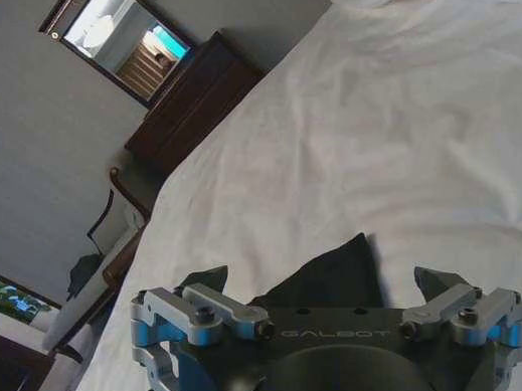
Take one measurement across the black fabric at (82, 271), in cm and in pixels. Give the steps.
Physical size ≈ 43.6 cm
Edge pixels: (67, 290), (96, 254)
Size in pixels = √((96 - 67)² + (290 - 254)²) = 46 px
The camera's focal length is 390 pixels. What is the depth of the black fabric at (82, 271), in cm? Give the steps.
Depth = focal length × physical size / size in pixels = 390 × 43.6 / 46 = 369.7 cm
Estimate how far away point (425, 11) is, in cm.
67.5
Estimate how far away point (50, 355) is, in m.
4.309
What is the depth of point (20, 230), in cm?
362.9
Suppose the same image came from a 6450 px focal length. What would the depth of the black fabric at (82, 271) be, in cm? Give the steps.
Depth = focal length × physical size / size in pixels = 6450 × 43.6 / 46 = 6113.5 cm
